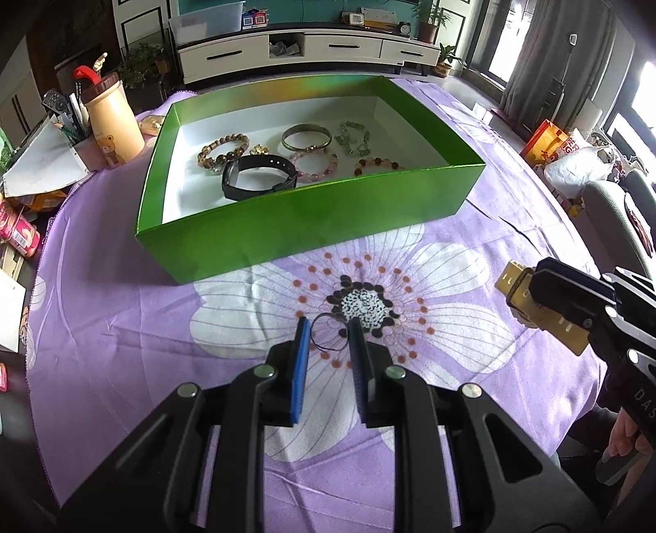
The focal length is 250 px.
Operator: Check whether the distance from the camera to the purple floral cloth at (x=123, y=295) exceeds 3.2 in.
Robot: yes
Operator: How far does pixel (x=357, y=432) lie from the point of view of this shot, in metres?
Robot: I'd estimate 0.140 m.
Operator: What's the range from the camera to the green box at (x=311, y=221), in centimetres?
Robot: 17.2 cm or so.
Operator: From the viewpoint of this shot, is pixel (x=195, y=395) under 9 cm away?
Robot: yes
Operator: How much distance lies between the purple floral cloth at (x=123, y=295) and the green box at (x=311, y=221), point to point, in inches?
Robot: ~7.2 in
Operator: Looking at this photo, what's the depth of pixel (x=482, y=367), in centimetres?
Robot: Roughly 16.5 cm from the viewpoint.
